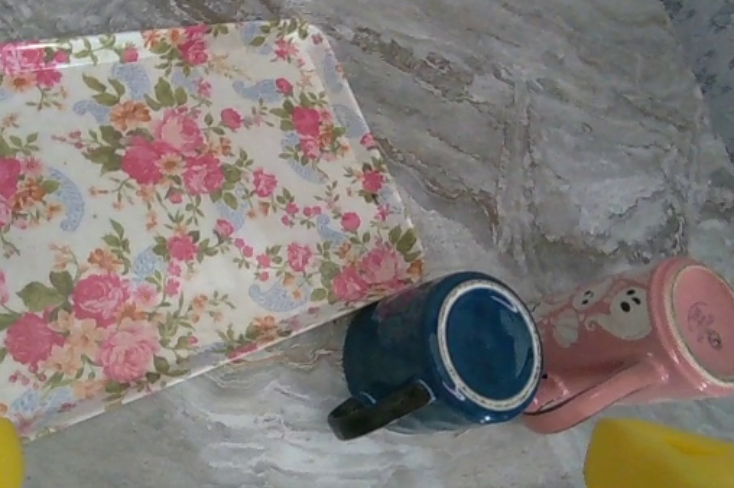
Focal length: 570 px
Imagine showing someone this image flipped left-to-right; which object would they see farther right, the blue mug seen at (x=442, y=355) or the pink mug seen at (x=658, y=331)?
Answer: the blue mug
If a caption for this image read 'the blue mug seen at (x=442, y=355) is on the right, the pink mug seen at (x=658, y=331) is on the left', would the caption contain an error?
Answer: yes
